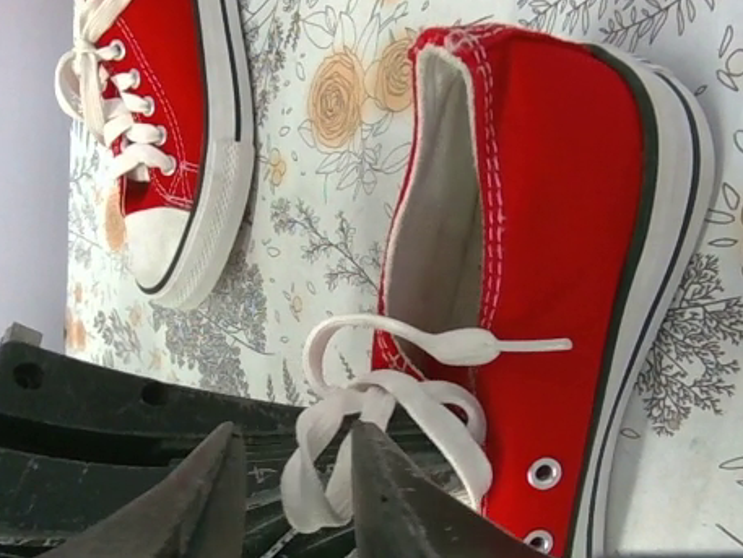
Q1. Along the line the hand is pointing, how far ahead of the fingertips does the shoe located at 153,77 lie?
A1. 0.243 m

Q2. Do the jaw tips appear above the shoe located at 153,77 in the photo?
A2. no

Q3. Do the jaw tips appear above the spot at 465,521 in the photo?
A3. yes

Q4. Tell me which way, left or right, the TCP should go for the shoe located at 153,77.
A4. left

